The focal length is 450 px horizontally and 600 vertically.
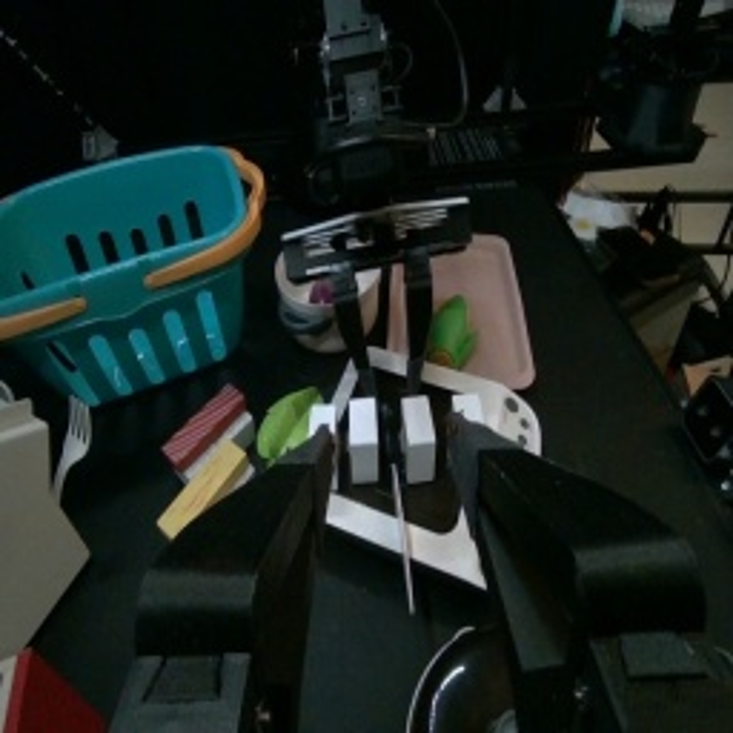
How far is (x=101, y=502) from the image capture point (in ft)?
1.327

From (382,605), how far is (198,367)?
28.3 centimetres

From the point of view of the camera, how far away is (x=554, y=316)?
1.718 feet

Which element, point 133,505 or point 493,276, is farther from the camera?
point 493,276

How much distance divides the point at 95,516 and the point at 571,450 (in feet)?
1.418

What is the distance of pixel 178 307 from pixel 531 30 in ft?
2.286

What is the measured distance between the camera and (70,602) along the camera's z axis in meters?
0.351

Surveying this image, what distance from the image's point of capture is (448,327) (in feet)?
1.544

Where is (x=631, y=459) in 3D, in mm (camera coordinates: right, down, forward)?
(240, 61, 406)

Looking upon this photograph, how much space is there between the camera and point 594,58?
80.0 centimetres

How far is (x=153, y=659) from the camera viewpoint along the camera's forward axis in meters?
0.073

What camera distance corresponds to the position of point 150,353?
1.482 feet

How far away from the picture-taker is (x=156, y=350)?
0.454m

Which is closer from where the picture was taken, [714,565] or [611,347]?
[714,565]

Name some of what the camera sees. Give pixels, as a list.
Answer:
- blade [405,562]

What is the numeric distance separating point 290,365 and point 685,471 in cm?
38.8

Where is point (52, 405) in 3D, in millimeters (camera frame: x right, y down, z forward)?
(-338, 28, 476)

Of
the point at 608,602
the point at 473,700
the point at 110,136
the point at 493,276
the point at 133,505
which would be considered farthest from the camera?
the point at 110,136
